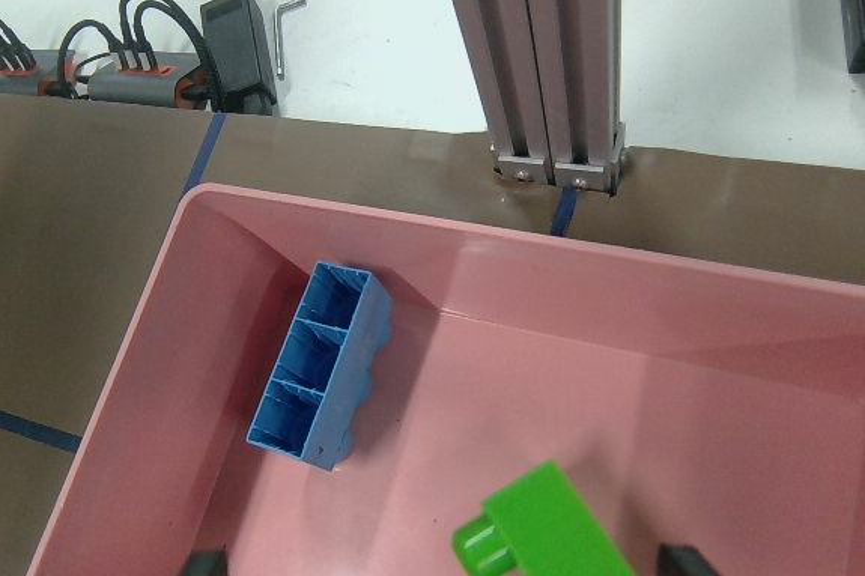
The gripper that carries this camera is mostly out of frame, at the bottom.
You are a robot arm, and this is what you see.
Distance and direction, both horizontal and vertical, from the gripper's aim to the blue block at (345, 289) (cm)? 3.4 left, 4.6 up
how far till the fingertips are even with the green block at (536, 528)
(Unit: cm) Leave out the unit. 13.3
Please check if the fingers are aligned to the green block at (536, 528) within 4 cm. No.
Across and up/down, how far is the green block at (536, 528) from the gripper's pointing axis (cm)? 5.1 right, 5.0 down
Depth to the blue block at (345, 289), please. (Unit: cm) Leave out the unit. 36.8
